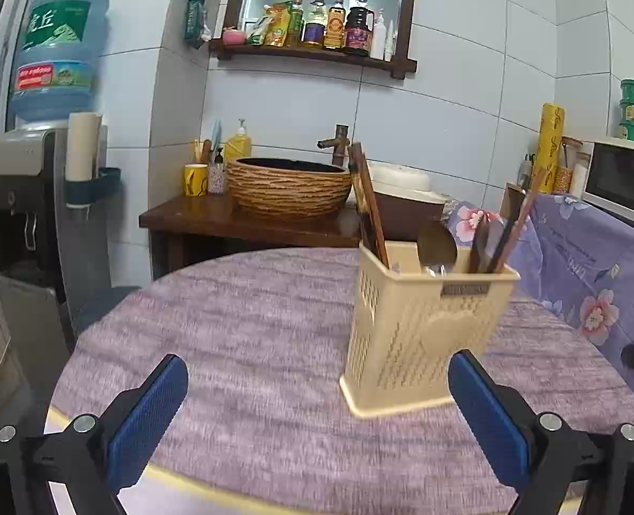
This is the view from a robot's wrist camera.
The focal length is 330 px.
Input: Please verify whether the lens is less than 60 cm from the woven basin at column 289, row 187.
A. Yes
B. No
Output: B
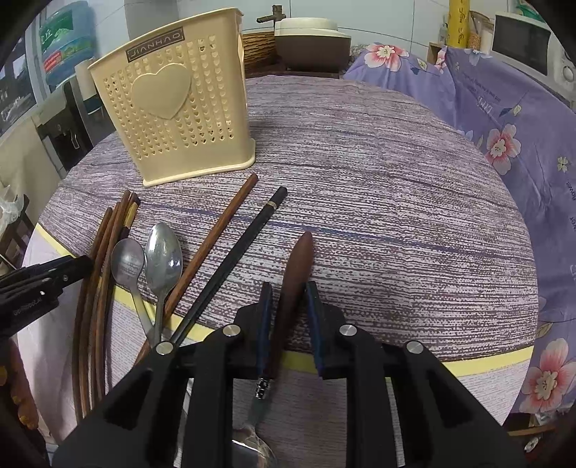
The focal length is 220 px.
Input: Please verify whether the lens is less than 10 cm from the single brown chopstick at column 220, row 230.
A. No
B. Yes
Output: A
